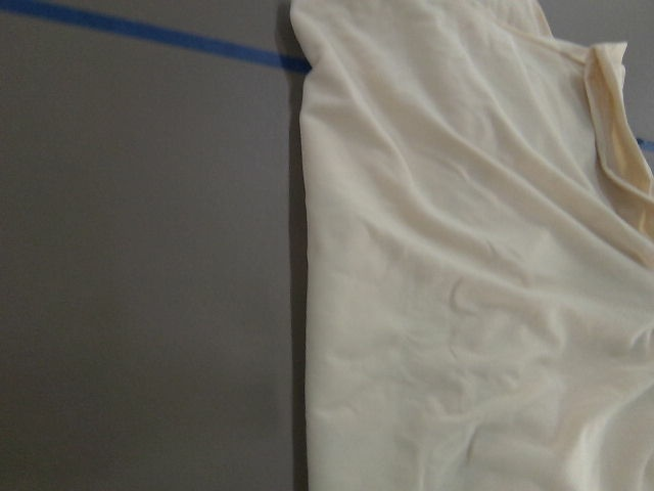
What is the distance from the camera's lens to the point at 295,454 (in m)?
0.207

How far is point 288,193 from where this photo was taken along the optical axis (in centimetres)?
24.1

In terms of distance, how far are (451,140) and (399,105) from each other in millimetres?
36

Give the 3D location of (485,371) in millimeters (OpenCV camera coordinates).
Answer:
(81, 63, 244)

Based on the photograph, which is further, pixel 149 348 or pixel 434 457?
pixel 434 457

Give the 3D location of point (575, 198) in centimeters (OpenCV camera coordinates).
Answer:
(15.4, -3.1, 29.4)

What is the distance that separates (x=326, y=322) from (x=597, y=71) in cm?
28.1

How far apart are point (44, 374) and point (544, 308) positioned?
0.242 m

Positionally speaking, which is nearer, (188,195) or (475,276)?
(188,195)

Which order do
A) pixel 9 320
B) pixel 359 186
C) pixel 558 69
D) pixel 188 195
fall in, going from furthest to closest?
pixel 558 69, pixel 359 186, pixel 188 195, pixel 9 320

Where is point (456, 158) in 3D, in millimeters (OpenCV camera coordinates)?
(74, -52, 275)

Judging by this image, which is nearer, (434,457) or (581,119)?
(434,457)

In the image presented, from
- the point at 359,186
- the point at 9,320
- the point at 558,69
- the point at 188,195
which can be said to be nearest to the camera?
the point at 9,320

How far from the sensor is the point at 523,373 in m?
0.252

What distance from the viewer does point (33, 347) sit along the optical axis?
0.180 meters

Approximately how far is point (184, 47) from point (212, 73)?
18 millimetres

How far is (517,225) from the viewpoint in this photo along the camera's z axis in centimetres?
27.9

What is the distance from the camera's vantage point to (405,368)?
9.11 inches

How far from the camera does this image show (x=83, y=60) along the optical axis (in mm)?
218

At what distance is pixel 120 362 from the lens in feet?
0.624

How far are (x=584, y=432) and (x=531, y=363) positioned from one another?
0.049 meters

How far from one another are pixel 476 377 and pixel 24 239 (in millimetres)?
215

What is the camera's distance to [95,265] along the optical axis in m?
0.197
